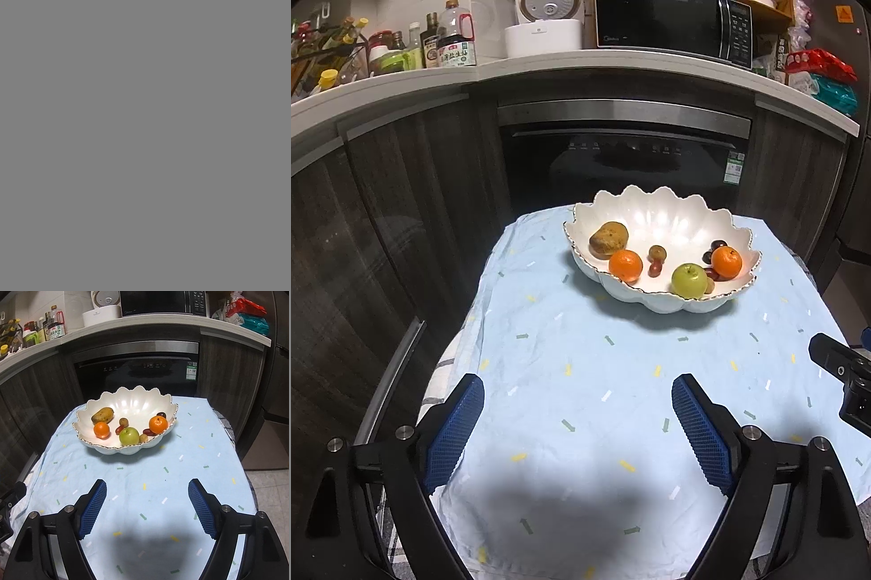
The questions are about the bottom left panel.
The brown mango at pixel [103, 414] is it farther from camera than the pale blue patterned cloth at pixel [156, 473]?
yep
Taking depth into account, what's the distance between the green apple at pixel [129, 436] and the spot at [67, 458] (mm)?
183
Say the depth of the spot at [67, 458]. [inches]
12.9
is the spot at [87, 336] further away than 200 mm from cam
yep
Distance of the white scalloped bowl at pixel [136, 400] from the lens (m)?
0.455
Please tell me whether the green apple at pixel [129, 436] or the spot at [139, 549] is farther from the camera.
green apple at pixel [129, 436]
